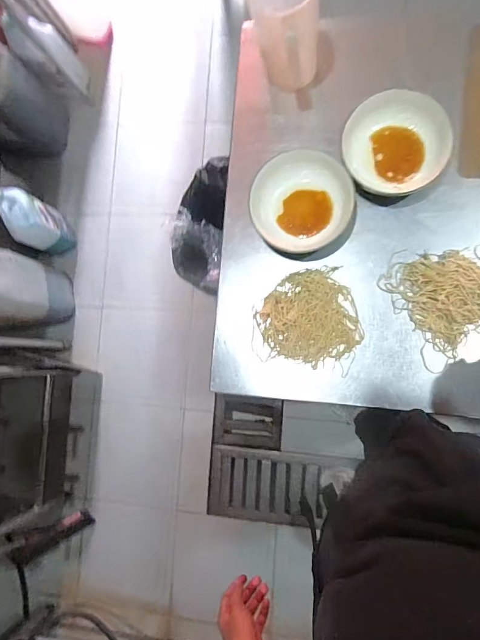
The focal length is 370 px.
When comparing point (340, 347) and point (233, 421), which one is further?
point (233, 421)

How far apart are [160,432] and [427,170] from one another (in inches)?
51.78

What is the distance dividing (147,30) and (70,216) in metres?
0.865

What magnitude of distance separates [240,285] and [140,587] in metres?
1.344

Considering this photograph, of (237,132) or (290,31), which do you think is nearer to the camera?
(290,31)

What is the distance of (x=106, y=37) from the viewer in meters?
1.754

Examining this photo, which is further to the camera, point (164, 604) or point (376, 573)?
point (164, 604)

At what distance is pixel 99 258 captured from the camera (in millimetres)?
1643

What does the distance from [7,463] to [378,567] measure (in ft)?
5.721

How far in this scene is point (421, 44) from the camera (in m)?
0.673

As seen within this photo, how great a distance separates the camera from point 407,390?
1.967 ft

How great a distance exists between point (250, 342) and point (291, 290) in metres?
0.119

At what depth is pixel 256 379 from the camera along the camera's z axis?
2.185ft

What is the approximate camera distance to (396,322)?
617mm

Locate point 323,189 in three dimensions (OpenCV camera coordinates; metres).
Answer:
(0.142, -0.219, 0.627)

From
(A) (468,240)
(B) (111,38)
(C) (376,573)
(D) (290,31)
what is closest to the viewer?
(C) (376,573)

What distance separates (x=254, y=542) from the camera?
138.3 centimetres

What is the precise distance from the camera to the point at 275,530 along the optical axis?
1.379 m

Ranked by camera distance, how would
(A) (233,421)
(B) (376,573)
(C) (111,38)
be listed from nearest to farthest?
(B) (376,573) → (A) (233,421) → (C) (111,38)

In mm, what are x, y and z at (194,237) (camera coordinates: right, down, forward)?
(-130, -242, 1134)

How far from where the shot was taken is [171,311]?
1591 millimetres

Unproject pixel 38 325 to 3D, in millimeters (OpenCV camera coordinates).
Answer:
(-778, 24, 1527)

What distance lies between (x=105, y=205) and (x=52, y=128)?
1.228ft
